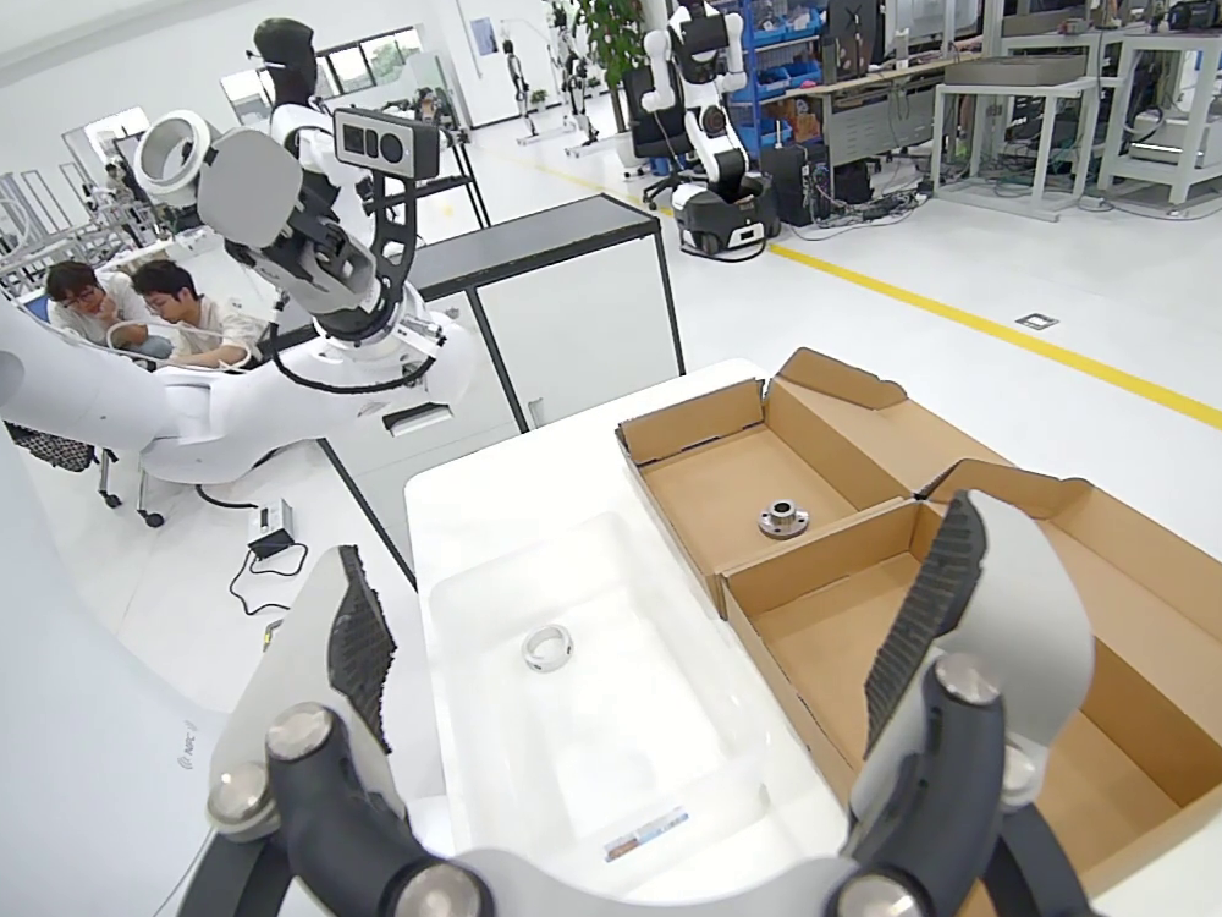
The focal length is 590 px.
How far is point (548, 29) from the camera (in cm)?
518.8
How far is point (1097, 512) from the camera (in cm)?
63.0
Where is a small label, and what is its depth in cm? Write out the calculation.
Position in the image: (676, 818)
Edges: (605, 855), (687, 813)
Span in pixels = √((687 − 605)² + (855 − 813)²) = 92 px
True span ≈ 6.8 cm
Distance from the camera = focal length × true span ÷ span in pixels = 590 × 6.8 ÷ 92 = 43.6 cm
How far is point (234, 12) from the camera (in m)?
4.694
